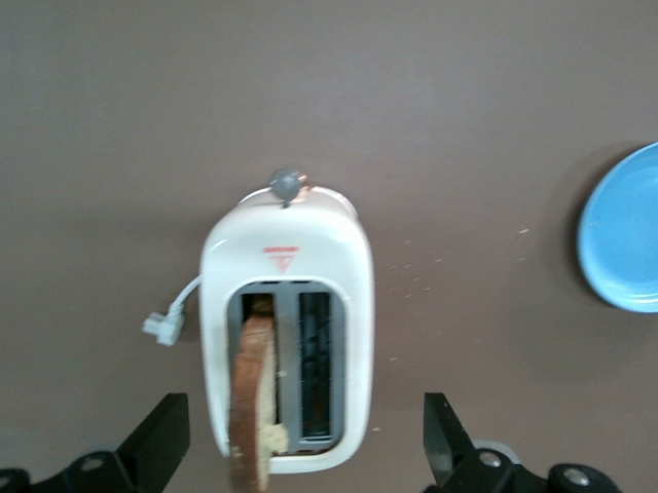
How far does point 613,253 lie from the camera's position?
1.506 ft

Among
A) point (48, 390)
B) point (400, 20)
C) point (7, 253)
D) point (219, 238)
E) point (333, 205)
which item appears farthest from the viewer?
point (48, 390)

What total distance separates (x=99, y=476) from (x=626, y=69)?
1.794ft

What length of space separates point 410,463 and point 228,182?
16.77 inches

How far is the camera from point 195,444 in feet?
1.630

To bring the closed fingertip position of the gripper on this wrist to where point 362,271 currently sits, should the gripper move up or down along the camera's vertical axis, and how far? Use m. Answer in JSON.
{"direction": "up", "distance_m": 0.047}

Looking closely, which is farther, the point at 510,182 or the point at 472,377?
the point at 472,377

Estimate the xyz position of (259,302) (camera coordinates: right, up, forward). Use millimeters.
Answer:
(-57, -40, 310)

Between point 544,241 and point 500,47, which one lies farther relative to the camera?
point 544,241

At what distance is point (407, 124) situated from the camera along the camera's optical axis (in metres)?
0.419

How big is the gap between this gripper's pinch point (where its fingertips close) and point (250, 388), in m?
0.083

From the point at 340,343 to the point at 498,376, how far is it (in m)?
0.298

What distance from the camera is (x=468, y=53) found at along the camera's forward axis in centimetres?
40.5

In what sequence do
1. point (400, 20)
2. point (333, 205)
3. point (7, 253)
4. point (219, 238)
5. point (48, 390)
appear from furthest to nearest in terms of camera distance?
point (48, 390)
point (7, 253)
point (400, 20)
point (333, 205)
point (219, 238)

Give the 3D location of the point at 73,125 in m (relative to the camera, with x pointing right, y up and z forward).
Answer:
(-0.263, 0.127, 0.401)

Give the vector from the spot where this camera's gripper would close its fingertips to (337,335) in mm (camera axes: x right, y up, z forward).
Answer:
(14, -1, 132)

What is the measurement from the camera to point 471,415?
510 millimetres

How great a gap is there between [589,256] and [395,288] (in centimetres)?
22.4

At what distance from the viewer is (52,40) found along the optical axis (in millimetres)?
382

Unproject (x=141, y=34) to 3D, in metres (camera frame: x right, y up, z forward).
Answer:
(-0.186, 0.211, 0.384)

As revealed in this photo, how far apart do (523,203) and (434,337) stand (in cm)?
18.6

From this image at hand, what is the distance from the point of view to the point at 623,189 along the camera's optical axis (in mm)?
441

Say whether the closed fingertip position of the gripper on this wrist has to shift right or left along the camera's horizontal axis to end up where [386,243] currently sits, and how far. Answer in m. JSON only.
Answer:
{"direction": "right", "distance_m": 0.071}

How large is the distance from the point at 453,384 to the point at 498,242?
18.6 cm

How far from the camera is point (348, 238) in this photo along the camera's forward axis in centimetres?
28.1

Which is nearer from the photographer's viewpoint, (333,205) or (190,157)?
(333,205)

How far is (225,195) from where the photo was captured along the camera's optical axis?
1.395ft
